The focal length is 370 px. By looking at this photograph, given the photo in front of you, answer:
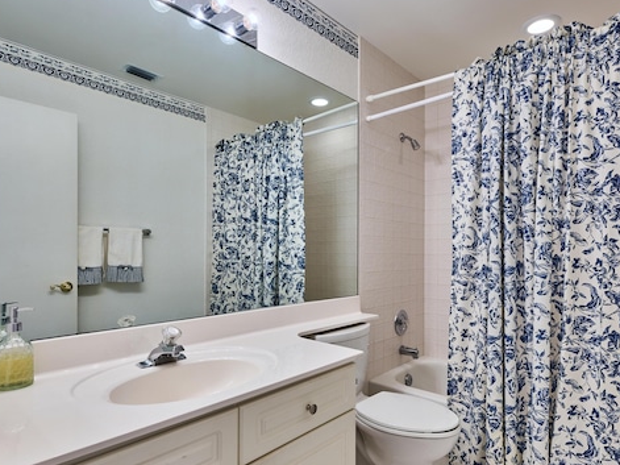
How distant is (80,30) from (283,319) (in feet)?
4.13

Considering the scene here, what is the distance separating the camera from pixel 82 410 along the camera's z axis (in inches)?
32.3

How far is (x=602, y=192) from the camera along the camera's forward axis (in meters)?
1.47

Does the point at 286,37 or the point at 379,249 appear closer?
the point at 286,37

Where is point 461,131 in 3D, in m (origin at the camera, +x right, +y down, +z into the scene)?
(0.78, -0.52, 1.88)

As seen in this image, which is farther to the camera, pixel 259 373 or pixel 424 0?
pixel 424 0

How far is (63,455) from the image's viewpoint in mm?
637

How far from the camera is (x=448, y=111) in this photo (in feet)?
9.03

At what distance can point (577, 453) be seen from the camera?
1.44 m

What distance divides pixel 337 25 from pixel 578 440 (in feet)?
7.72

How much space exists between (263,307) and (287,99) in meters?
0.99

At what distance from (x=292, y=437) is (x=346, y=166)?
1485 millimetres

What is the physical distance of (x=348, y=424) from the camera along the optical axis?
1211mm

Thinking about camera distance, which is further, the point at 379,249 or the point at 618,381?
the point at 379,249

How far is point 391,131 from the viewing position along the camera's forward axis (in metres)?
2.49

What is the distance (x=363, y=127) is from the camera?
2257mm

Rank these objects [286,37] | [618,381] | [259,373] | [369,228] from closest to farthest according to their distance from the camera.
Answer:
[259,373]
[618,381]
[286,37]
[369,228]

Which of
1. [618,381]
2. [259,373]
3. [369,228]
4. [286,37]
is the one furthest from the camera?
[369,228]

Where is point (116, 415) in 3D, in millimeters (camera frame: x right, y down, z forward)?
(-397, 380, 782)

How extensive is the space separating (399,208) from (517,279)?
1.02 meters

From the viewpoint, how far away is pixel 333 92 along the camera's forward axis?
2.06 metres

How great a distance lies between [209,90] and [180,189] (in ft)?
1.39

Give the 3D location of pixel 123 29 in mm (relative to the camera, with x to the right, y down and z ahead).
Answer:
(-613, -668, 1333)
